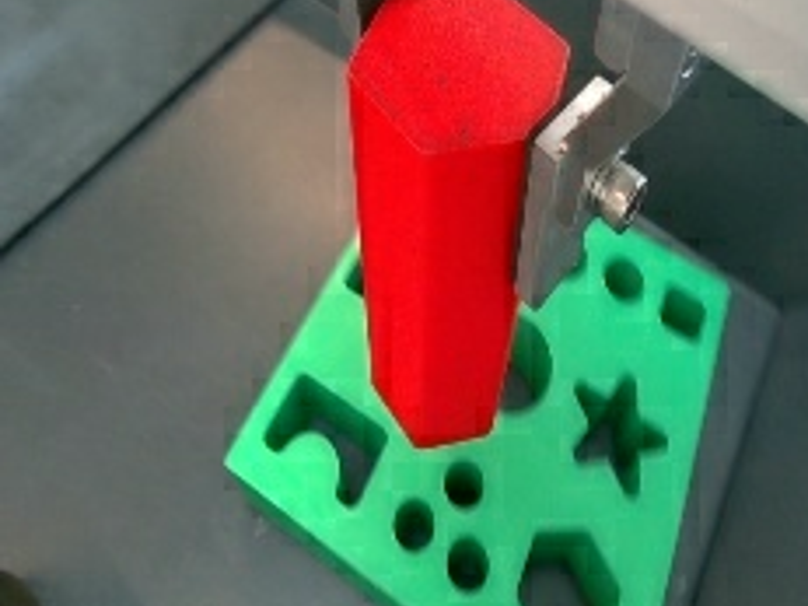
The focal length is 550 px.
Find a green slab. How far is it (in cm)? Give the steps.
Position in the image: (585, 481)
Edge pixels: (256, 410), (683, 503)
Size in pixels = sqrt((683 - 256)^2 + (503 - 410)^2) = 437 px
Real size: about 24.1 cm
Distance from the camera = focal length * real size / size in pixels = 550 * 24.1 / 437 = 30.3 cm
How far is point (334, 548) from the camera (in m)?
0.28
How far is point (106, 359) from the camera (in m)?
0.38
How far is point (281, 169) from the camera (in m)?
0.45
